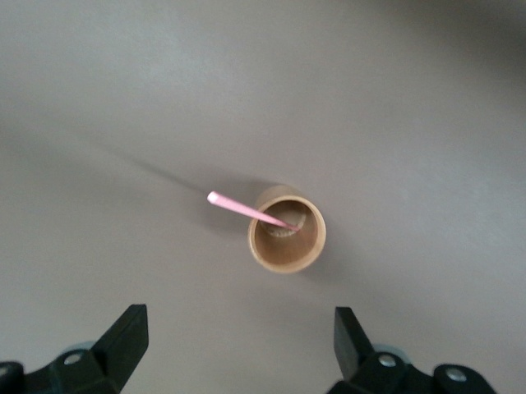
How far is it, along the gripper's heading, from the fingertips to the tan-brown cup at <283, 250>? about 22.4 cm
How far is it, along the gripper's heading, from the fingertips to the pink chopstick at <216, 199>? about 8.8 cm
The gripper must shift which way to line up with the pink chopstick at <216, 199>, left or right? left
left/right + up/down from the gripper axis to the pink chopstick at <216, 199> left 2.6 cm / up 4.9 cm
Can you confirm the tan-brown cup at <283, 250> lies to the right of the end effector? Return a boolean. true
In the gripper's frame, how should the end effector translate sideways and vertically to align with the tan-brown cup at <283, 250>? right 3.6 cm / down 3.1 cm
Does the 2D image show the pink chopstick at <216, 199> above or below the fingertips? above
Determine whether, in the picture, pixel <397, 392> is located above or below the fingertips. below
